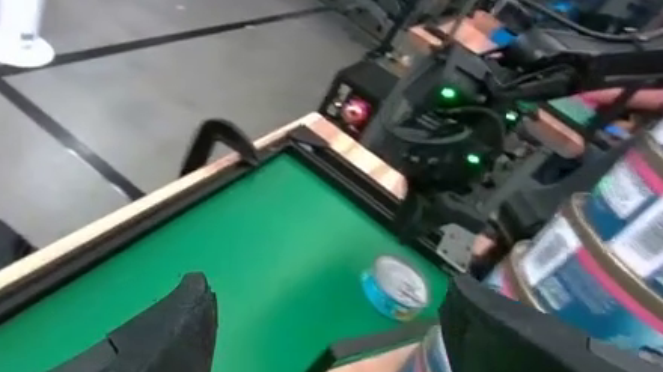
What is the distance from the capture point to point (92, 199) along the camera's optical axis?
158.5 cm

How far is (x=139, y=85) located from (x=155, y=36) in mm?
576

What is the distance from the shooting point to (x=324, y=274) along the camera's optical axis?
2.005ft

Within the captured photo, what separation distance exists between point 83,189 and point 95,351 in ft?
5.707

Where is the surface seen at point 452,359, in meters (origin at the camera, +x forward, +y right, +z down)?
(0.099, 0.024, 0.035)

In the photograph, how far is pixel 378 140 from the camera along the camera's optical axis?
227.7cm

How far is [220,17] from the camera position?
3.350 m

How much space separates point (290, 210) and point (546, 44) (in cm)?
36.0

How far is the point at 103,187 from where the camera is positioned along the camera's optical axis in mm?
1651

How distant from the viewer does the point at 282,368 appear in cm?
47.2

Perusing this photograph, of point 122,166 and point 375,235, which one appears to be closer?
point 375,235

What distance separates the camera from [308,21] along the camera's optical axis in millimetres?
4224

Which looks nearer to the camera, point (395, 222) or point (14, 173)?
point (395, 222)

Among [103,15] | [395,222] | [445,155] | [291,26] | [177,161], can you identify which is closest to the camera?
[445,155]

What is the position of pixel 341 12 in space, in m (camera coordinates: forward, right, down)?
(4.940, 0.080, -1.699)

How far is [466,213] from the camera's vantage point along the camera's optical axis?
0.538m

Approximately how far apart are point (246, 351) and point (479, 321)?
16.40 inches

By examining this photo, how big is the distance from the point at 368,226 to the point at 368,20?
175.42 inches

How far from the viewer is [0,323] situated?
1.185 feet

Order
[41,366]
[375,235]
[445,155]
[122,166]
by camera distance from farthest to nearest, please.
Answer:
[122,166], [375,235], [445,155], [41,366]

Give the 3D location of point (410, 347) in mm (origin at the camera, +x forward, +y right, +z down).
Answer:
(359, 57, 119)

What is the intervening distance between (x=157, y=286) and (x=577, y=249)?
0.377 m

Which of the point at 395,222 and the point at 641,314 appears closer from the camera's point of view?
the point at 641,314
